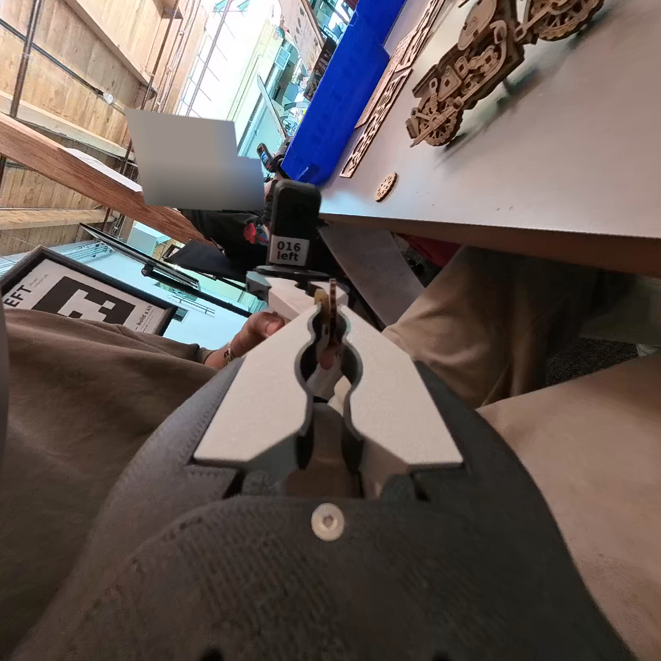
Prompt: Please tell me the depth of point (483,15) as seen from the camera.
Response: 17.1 cm

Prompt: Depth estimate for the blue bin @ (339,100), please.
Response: 58.6 cm

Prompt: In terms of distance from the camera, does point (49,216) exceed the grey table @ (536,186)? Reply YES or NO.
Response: YES

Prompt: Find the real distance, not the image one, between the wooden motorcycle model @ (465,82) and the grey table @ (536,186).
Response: 11.5 cm

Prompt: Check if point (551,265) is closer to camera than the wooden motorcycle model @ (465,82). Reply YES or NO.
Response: NO

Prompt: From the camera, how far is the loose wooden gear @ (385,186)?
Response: 30.5 cm

